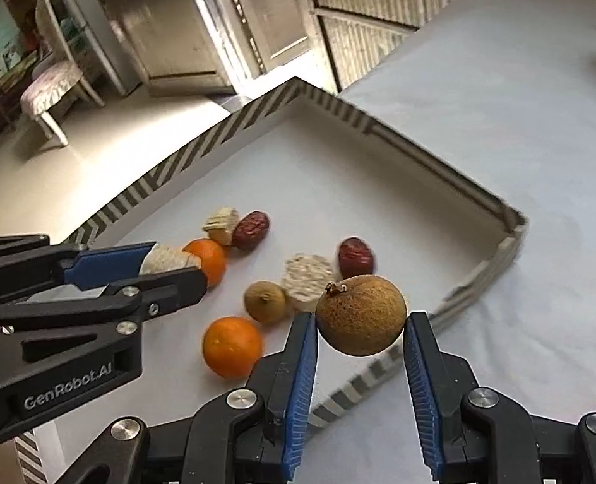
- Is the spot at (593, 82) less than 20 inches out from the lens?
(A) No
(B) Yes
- (B)
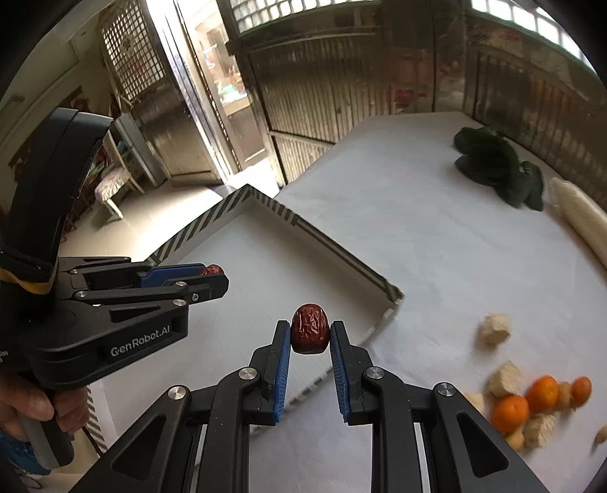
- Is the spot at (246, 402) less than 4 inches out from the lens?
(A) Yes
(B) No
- (A)
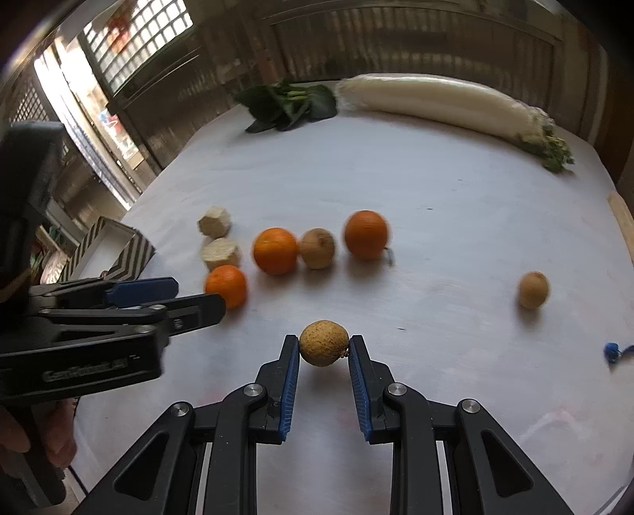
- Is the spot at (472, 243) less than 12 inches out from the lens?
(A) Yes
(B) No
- (A)
